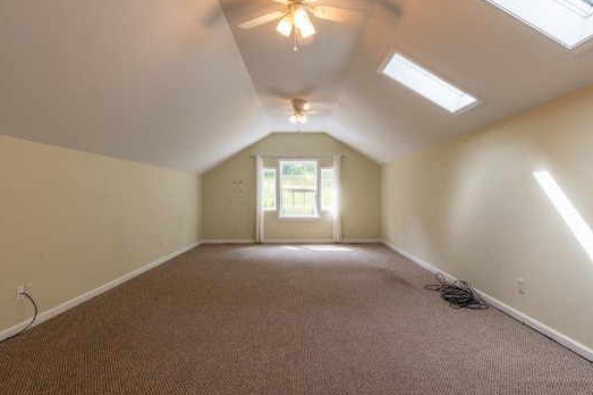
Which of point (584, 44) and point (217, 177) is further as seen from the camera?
point (217, 177)

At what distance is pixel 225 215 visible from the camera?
7.63 meters

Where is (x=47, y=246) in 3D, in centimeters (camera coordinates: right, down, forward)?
(-214, 42, 295)

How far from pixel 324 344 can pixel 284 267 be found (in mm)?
2694

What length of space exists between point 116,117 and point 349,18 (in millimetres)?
2304

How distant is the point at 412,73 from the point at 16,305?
13.4 ft

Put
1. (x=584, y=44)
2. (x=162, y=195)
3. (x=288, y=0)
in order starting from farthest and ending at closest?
(x=162, y=195) > (x=288, y=0) > (x=584, y=44)

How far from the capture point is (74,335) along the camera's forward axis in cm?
262

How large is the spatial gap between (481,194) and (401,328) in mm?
1700

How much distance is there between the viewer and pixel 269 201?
777 cm

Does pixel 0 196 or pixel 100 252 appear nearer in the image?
pixel 0 196

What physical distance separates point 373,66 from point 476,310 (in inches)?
103

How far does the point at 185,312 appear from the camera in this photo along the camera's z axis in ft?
10.4

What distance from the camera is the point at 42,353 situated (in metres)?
2.33

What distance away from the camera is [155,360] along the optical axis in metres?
2.23

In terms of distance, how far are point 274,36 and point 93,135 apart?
197 cm

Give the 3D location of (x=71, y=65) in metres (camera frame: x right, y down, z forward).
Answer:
(-1.52, -0.90, 2.27)

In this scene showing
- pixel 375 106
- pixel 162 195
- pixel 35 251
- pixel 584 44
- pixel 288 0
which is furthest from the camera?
pixel 162 195

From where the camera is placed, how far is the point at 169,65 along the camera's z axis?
9.76 feet

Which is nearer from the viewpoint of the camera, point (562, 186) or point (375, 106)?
point (562, 186)

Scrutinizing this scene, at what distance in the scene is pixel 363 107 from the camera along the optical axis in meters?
4.77

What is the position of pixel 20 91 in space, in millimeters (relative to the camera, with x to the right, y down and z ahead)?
(-1804, -698, 2216)

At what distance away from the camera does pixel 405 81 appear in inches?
139
